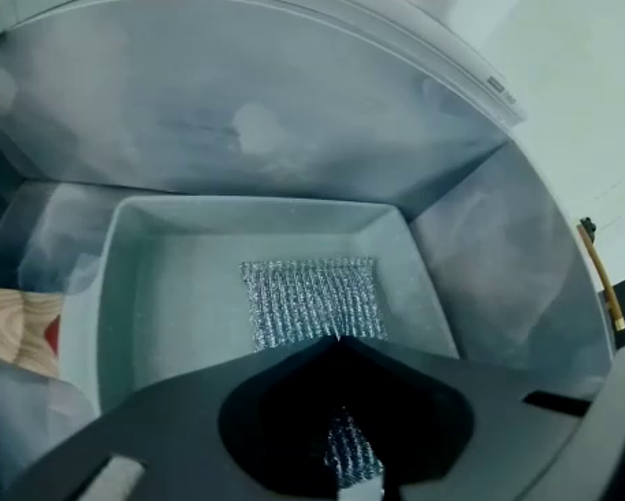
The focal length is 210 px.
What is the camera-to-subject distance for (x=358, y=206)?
0.150 metres

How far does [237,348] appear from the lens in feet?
0.394

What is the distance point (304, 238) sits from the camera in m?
0.164

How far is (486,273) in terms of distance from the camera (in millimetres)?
115

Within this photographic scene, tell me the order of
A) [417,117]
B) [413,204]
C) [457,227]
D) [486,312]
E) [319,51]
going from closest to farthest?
[319,51] < [417,117] < [486,312] < [457,227] < [413,204]

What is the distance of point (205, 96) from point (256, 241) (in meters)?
0.098

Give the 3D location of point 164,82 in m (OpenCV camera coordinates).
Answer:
(-0.073, -0.078, 0.070)

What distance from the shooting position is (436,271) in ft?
0.504

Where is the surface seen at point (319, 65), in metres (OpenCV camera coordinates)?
(0.001, -0.080, 0.070)

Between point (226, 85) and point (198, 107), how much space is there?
20mm

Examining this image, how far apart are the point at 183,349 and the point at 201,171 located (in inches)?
4.47

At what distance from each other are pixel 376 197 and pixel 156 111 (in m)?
0.156

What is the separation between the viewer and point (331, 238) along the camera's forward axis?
0.171 metres

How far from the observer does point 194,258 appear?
0.132 m

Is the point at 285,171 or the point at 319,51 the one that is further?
the point at 285,171

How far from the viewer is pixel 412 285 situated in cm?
14.2

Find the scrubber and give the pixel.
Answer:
(311, 297)

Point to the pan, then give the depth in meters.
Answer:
(167, 300), 0.118 meters

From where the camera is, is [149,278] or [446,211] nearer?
[149,278]
